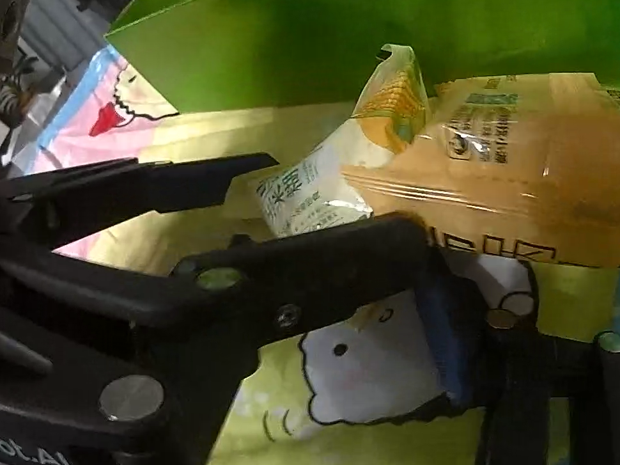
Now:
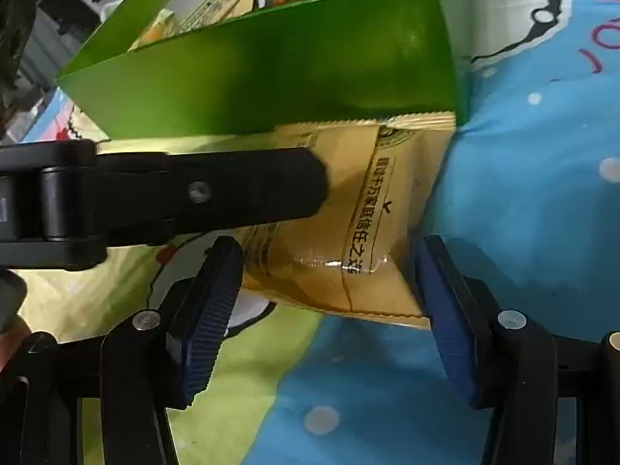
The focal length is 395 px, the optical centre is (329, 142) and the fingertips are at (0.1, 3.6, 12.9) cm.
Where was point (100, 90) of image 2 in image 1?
[164, 47]
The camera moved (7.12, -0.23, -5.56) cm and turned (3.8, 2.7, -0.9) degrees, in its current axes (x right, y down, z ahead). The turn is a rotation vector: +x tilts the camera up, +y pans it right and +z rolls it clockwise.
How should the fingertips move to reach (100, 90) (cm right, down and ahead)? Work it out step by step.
Same point in image 1: (164, 47)
Lens distortion: too large to triangulate
Depth ~ 22.4 cm
Right of the camera ~ -14.9 cm
Down from the camera ~ -3.4 cm
Offset = (right, down, depth) - fingertips = (-14.9, -3.4, 22.4) - (0.1, 3.6, 12.9) = (-15.0, -7.0, 9.5) cm
Between the fingers? no
